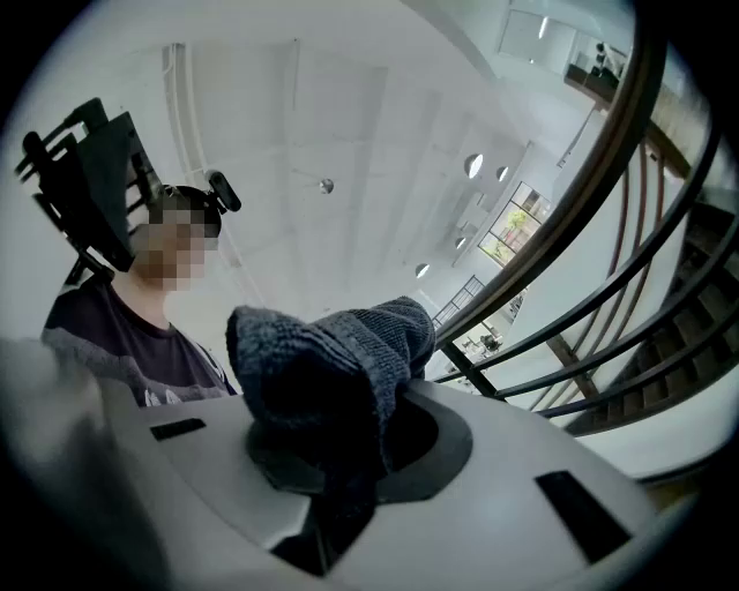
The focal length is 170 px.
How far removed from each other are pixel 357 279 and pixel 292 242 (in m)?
2.13

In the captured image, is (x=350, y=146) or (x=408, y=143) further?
(x=408, y=143)

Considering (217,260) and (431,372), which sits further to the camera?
(431,372)

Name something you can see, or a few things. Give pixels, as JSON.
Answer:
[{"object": "handrail", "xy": [599, 173]}, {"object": "cloth", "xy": [328, 371]}]

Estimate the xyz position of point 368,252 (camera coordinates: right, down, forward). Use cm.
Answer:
(0.7, -98.9, 406.0)

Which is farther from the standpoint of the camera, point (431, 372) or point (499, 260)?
point (499, 260)

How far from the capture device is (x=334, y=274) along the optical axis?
3.85 m

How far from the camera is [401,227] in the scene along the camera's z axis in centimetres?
414.6

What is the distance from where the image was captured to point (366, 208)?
10.329 feet

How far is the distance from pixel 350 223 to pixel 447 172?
2.90 m

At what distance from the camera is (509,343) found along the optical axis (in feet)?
6.19

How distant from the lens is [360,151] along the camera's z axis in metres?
2.27

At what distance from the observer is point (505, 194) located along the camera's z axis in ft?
16.13

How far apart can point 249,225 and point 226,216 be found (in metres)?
0.35

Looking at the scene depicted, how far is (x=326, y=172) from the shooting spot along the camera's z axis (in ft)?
7.32

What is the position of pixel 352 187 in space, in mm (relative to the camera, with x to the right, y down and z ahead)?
(-267, -1791, 2663)

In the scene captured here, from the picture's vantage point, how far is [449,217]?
5.16 metres

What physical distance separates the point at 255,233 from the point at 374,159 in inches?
88.11
